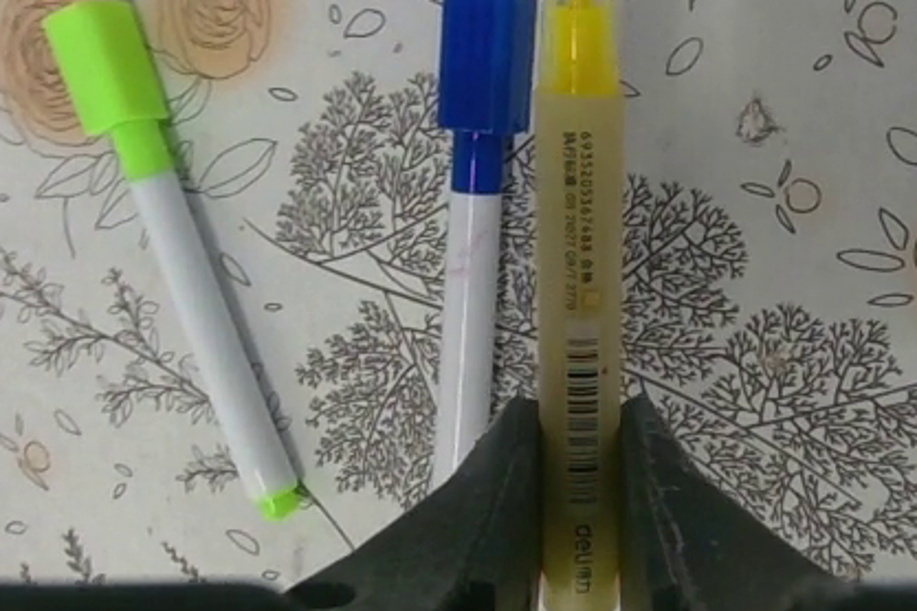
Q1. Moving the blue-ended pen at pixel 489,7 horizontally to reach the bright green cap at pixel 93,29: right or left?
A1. left

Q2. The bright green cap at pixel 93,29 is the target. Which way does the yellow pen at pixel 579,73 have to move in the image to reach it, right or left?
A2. left

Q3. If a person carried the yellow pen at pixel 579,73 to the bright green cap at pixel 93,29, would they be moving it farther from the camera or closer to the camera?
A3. farther

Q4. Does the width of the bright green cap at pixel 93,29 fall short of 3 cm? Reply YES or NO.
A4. YES

